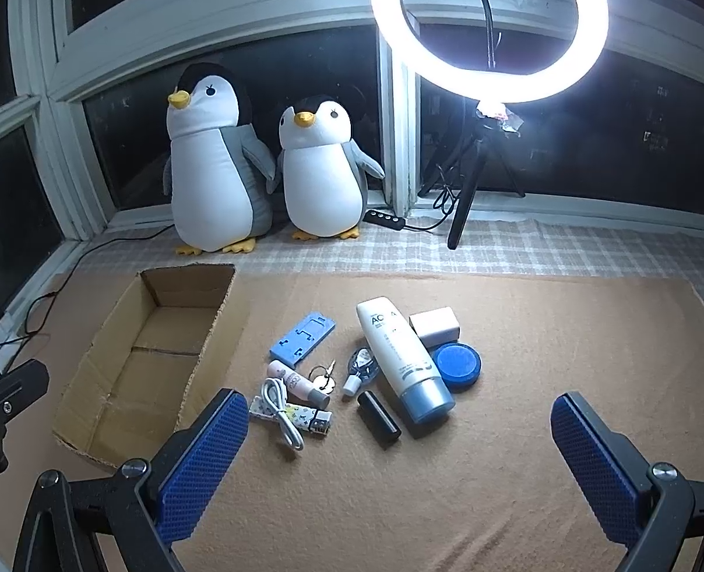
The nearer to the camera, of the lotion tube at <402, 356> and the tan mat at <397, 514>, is the tan mat.
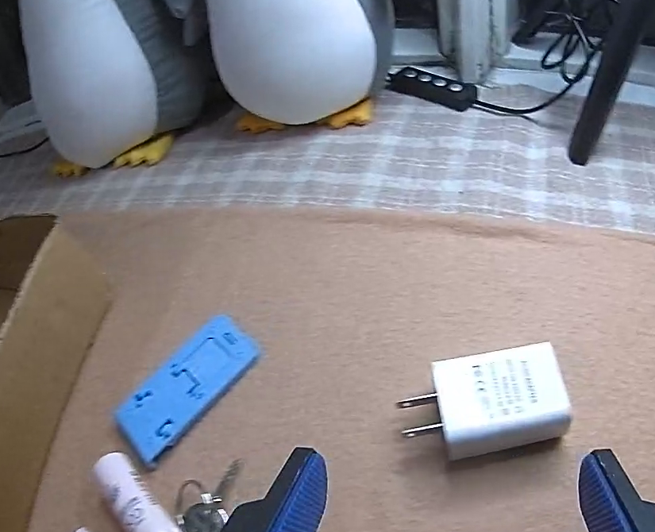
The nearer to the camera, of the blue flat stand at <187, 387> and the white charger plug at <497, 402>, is the white charger plug.
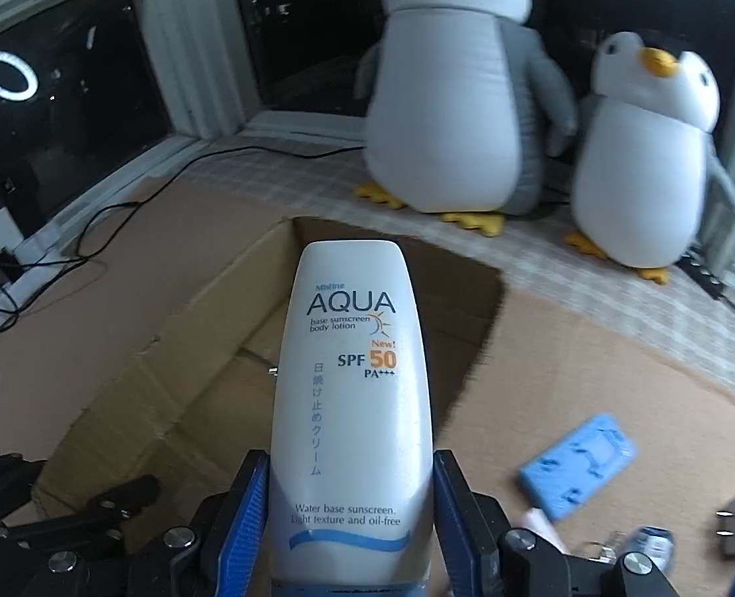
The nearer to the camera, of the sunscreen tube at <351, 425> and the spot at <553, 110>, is the sunscreen tube at <351, 425>.
